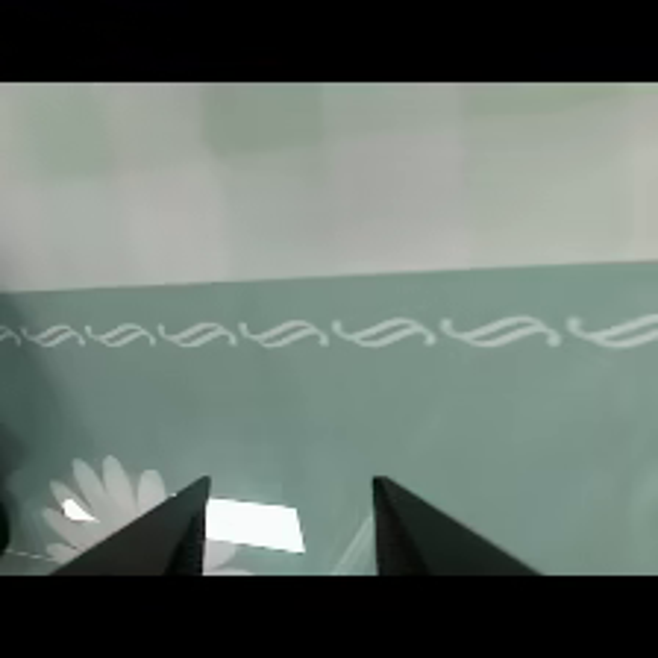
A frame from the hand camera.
I need to know if point column 183, row 315 is closer than 60 cm to the camera. Answer: Yes.
Need depth of point column 295, row 421 from the camera. [cm] Answer: Approximately 25.1 cm.
What's the difference between how far point column 515, row 339 is and how far point column 436, row 533 is from the camera? [cm] Answer: Approximately 5.1 cm.
Range to point column 615, row 207? [cm] Answer: Approximately 17.9 cm.
what depth is point column 503, row 139 at
[cm] Answer: Approximately 18.4 cm.
Range to point column 442, row 257? [cm] Answer: Approximately 20.4 cm.
